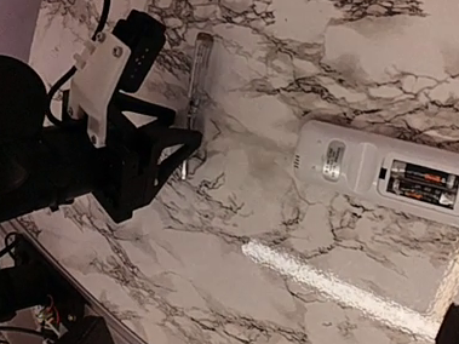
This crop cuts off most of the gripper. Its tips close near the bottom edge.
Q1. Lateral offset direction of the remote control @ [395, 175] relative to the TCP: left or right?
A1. Right.

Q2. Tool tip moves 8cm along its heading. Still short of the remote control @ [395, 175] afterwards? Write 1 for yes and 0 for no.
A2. 1

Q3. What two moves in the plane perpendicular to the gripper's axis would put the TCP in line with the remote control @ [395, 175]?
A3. 8.0cm right and 5.4cm down.

